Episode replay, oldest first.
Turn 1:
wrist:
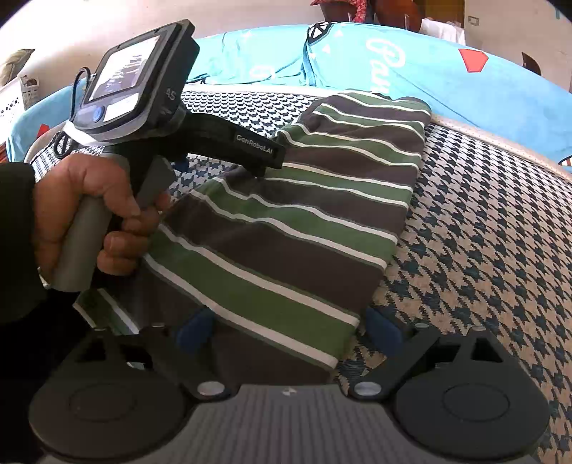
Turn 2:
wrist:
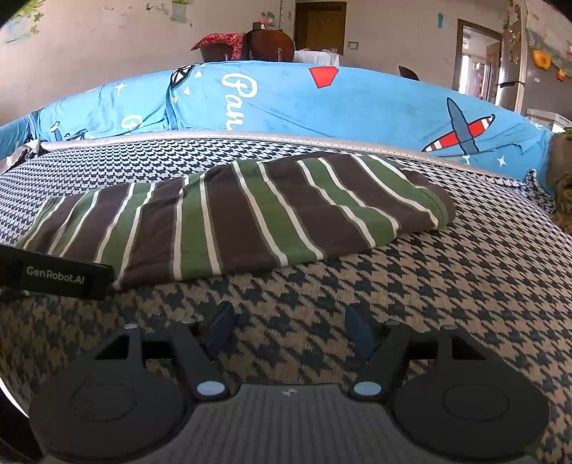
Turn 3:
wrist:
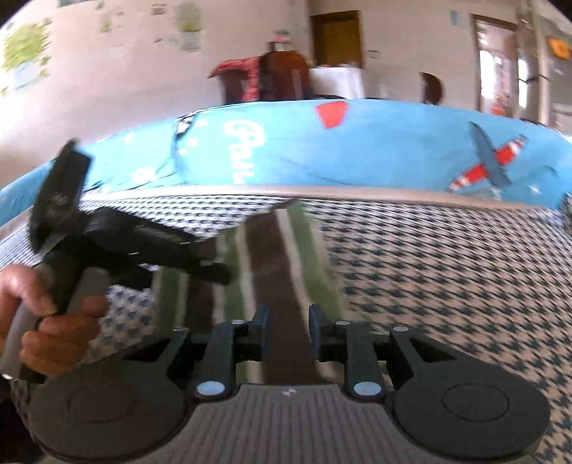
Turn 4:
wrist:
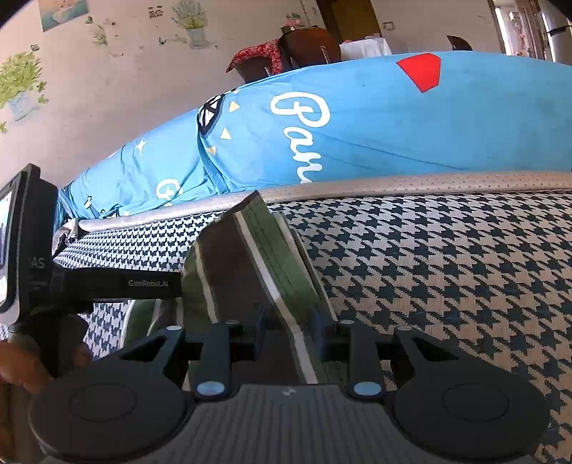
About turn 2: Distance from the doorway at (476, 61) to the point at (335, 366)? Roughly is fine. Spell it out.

Five hundred eight centimetres

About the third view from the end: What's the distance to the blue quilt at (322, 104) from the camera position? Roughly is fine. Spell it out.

Forty-seven centimetres

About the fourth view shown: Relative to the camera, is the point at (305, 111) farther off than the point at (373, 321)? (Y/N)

Y

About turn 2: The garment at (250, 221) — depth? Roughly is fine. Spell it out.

Twenty-four centimetres

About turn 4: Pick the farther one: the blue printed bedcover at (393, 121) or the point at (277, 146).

The point at (277, 146)

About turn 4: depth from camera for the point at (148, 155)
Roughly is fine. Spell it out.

Forty-seven centimetres

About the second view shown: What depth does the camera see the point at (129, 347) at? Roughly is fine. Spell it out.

Seven centimetres

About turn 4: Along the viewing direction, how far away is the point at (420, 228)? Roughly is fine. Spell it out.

Twenty-three centimetres

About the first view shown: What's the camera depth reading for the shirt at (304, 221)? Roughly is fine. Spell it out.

Twenty centimetres

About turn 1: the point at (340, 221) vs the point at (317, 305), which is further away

The point at (340, 221)

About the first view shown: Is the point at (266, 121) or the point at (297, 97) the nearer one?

The point at (266, 121)

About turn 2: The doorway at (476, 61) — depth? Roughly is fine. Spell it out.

Two hundred seventy-one centimetres

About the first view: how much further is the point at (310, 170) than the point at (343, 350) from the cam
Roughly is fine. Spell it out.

Fourteen centimetres

